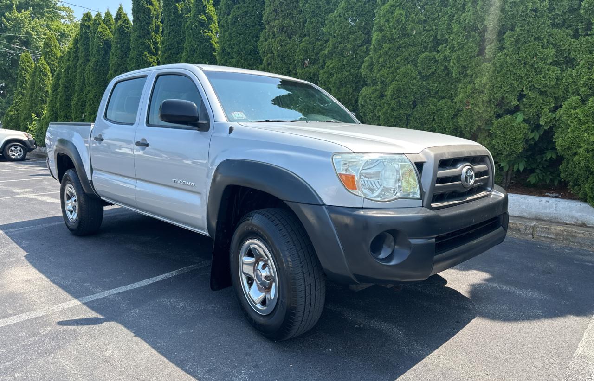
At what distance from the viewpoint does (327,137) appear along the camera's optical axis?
107 inches

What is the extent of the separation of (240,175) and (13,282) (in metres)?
2.53

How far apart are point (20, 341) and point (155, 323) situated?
0.84 metres

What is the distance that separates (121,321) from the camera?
307 centimetres

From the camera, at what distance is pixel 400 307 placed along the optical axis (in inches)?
132

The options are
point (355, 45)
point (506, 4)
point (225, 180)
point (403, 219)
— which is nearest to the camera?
point (403, 219)

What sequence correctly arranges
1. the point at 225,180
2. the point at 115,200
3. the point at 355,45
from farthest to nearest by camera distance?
the point at 355,45 > the point at 115,200 > the point at 225,180

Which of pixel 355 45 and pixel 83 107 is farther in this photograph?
pixel 83 107

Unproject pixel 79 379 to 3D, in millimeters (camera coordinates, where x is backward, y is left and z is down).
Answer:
(-2377, 1218, 1059)

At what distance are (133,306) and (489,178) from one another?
2.90 metres

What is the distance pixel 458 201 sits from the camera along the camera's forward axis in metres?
2.75

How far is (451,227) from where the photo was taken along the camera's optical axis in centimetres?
255

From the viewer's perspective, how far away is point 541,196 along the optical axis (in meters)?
6.06

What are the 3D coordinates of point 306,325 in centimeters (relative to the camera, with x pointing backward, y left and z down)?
(-268, -6, 85)

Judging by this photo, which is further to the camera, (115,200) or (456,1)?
(456,1)

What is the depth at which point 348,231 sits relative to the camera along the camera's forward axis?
2363 millimetres

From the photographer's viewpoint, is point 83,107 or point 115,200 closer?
point 115,200

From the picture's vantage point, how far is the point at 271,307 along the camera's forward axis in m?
2.79

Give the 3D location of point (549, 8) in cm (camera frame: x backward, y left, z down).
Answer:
(-566, -337, -243)

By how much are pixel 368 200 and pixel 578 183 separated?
4369 mm

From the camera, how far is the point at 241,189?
313cm

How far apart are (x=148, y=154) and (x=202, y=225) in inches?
38.5

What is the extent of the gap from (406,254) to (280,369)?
1.01 metres
